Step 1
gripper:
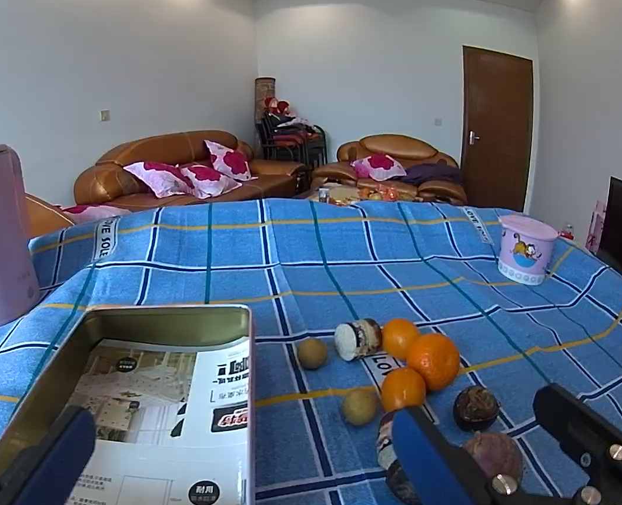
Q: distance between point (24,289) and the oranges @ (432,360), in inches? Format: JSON {"estimate_in": 17.8}
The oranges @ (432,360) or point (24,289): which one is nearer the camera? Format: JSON {"estimate": "oranges @ (432,360)"}
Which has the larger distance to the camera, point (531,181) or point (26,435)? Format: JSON {"estimate": "point (531,181)"}
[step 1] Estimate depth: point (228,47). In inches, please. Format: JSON {"estimate_in": 146.3}
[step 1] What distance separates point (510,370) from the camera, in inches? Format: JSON {"estimate_in": 11.7}
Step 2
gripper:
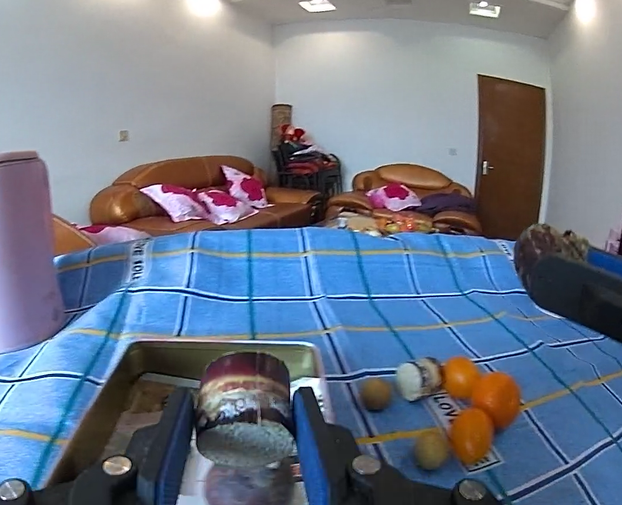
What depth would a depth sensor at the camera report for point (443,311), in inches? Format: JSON {"estimate_in": 17.7}
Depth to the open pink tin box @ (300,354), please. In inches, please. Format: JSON {"estimate_in": 10.5}
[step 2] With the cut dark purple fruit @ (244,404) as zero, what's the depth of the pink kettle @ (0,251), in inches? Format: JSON {"estimate_in": 6.4}
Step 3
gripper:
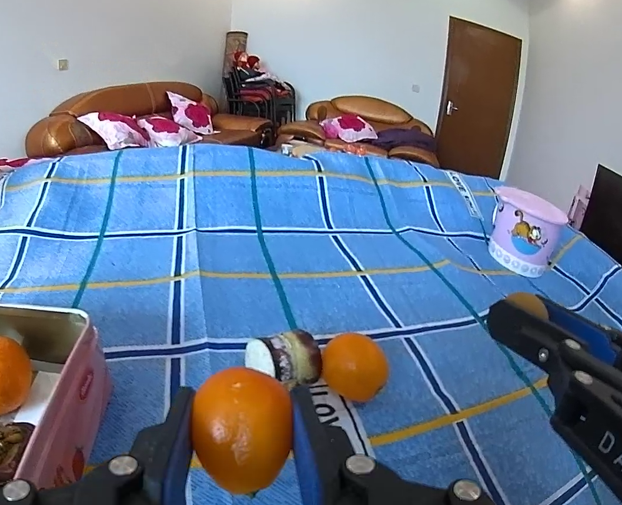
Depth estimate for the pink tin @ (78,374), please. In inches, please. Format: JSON {"estimate_in": 4.9}
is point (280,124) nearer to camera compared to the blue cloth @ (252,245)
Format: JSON {"estimate": false}
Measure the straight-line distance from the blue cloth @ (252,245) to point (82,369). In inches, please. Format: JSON {"estimate_in": 8.5}
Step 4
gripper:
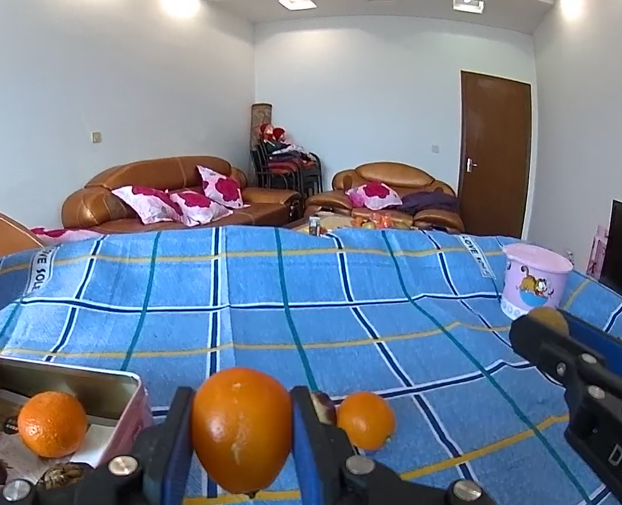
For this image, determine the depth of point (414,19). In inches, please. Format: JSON {"estimate_in": 145.1}
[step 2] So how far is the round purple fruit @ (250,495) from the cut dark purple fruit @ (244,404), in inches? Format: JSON {"estimate_in": 3.2}
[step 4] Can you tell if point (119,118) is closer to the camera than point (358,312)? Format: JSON {"estimate": false}
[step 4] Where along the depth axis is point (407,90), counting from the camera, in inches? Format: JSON {"estimate_in": 154.8}
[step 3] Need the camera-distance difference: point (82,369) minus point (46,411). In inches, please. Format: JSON {"estimate_in": 1.2}
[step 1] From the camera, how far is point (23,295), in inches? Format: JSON {"estimate_in": 13.2}
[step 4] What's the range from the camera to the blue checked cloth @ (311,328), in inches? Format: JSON {"estimate_in": 14.0}
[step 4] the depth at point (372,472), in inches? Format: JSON {"estimate_in": 2.8}
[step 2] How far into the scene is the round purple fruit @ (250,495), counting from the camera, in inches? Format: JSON {"estimate_in": 5.6}
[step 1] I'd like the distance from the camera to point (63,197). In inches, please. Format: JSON {"estimate_in": 82.7}
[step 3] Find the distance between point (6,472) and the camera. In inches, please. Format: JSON {"estimate_in": 3.3}
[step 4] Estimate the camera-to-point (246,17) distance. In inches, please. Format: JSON {"estimate_in": 156.9}
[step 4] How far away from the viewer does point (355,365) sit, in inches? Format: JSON {"estimate_in": 11.7}
